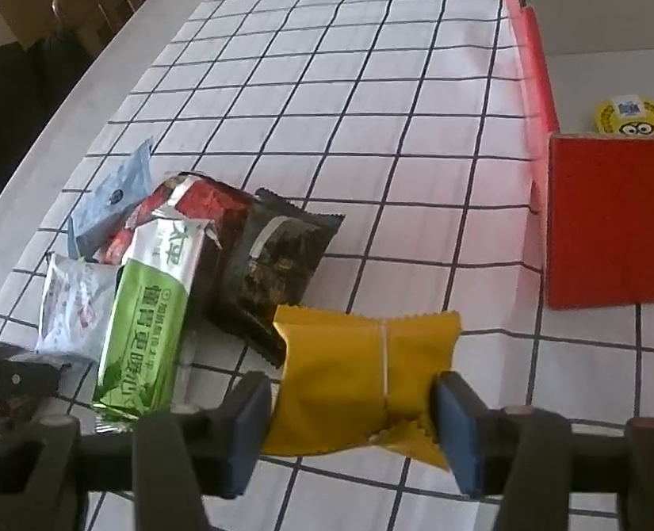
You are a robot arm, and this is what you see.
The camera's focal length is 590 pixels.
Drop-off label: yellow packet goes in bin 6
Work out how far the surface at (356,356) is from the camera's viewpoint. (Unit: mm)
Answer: 126 mm.
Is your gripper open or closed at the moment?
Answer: It is partly open, with its two fingers set apart on either side of a packet.
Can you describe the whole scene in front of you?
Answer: A white surface with a dark grid pattern holds a pile of wrapped snacks on the left, including blue, red, green and white, and dark packets. A yellow packet sits between my gripper fingers at the front. On the right is an open red box with a small yellow item with a cartoon face inside.
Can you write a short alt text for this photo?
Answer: A robot gripper at a yellow wrapped packet, with a pile of snack packets and a red box on a grid-patterned surface.
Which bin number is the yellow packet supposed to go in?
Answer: Bin 6
